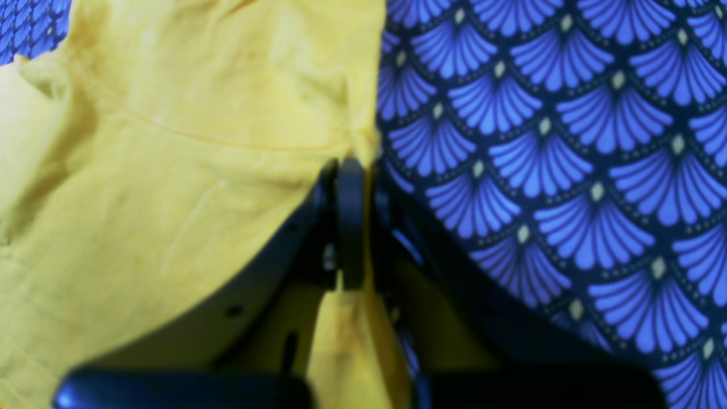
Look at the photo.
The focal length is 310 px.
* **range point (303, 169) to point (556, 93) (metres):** 0.10
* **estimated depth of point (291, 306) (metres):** 0.07
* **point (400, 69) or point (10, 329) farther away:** point (10, 329)
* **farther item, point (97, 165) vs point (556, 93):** point (97, 165)
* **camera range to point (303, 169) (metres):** 0.12
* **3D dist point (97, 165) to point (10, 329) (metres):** 0.11
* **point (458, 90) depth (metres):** 0.12
